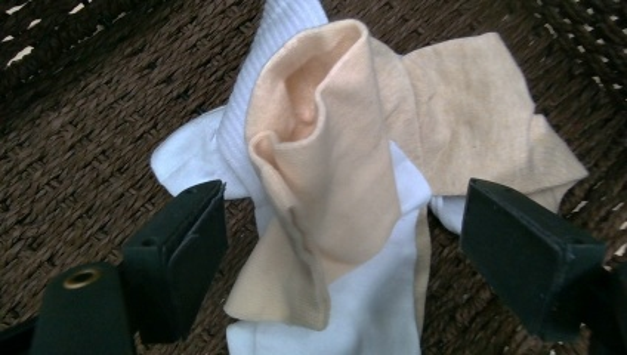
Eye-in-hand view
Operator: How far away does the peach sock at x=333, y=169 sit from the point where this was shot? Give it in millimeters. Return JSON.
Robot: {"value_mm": 124}
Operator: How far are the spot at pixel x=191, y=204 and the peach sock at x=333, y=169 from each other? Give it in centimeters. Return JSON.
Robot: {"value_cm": 5.9}
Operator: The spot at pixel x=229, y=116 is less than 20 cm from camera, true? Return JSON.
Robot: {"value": true}
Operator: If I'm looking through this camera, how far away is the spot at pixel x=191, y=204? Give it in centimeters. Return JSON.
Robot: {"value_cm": 8.0}
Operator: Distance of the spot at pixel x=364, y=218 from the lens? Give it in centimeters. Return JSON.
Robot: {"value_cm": 14.0}
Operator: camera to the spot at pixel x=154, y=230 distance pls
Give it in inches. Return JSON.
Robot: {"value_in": 2.7}
